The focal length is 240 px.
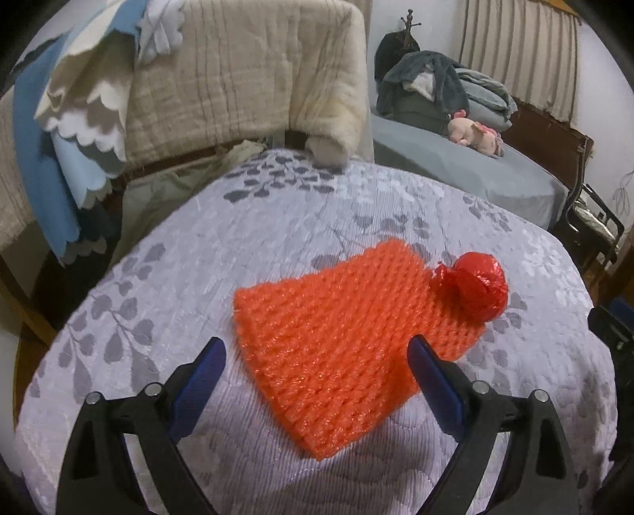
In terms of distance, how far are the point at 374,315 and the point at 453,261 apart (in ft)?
0.41

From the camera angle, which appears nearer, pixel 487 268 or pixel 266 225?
pixel 487 268

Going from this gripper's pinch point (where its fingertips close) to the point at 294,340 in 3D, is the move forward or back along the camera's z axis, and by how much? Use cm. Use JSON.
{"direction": "back", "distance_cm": 2.2}

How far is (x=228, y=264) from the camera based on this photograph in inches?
6.97

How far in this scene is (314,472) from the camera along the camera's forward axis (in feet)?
0.28

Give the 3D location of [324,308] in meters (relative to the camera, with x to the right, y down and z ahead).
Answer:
(0.004, 0.020, 0.125)

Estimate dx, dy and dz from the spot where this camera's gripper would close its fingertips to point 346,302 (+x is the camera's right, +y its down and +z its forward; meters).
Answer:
(0.017, -0.017, 0.001)

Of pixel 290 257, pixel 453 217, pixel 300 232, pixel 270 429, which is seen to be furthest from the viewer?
pixel 453 217

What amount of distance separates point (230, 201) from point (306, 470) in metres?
0.24

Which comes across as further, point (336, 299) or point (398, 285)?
point (398, 285)

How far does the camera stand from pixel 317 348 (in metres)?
0.11

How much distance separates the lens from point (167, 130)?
0.26 metres

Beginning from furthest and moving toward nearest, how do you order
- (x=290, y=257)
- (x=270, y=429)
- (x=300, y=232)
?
(x=300, y=232)
(x=290, y=257)
(x=270, y=429)

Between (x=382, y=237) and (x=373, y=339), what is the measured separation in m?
0.12

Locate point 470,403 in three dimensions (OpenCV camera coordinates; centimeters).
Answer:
(5.3, 4.6, 6.2)

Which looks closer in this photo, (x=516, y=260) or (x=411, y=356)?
(x=411, y=356)

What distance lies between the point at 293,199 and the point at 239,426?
8.53 inches

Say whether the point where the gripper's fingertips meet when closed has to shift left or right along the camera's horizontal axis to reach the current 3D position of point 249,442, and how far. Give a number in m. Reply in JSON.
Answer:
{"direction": "left", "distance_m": 0.033}

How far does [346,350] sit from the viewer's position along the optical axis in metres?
0.11

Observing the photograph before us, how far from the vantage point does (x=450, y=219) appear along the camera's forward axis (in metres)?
0.26

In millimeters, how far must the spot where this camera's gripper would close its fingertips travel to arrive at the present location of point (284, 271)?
62

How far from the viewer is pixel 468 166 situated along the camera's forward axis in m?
0.58

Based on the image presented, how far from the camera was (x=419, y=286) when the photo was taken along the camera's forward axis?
0.15 metres

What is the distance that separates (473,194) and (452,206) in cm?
31.6

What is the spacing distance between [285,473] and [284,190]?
25.9 cm

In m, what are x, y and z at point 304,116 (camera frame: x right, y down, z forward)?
(-0.019, -0.240, 0.325)

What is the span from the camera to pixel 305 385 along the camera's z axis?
0.10m
